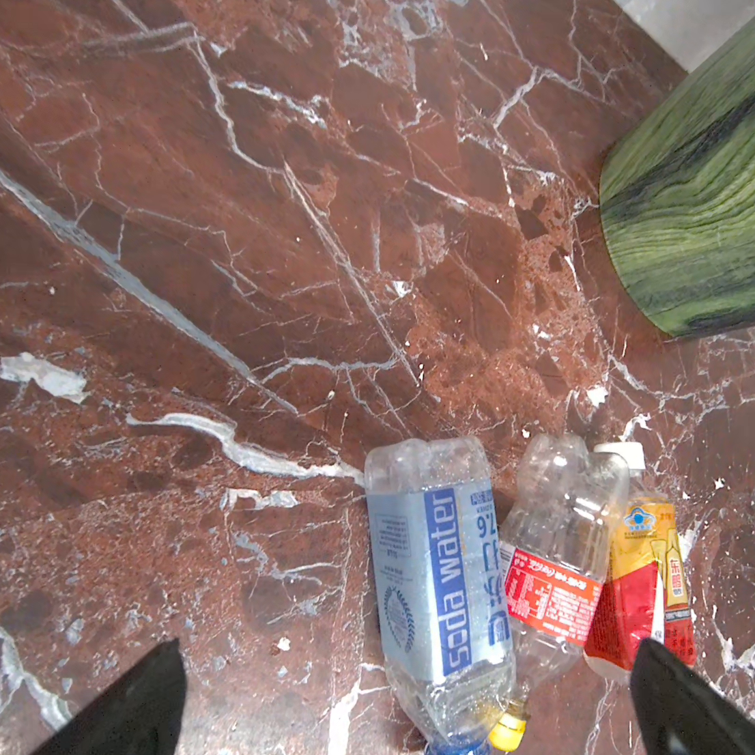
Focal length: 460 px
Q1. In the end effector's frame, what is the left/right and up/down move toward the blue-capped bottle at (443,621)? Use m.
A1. 0.018 meters right / 0.083 meters down

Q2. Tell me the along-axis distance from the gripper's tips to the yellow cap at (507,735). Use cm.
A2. 8.2 centimeters

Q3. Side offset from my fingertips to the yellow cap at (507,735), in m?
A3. 0.055 meters right

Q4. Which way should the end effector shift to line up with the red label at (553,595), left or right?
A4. Right

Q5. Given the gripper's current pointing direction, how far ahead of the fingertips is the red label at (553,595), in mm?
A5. 108 millimeters

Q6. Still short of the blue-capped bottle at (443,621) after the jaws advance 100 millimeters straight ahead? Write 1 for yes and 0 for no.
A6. 0

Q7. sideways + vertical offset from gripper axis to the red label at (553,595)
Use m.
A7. 0.077 meters right / 0.098 meters down

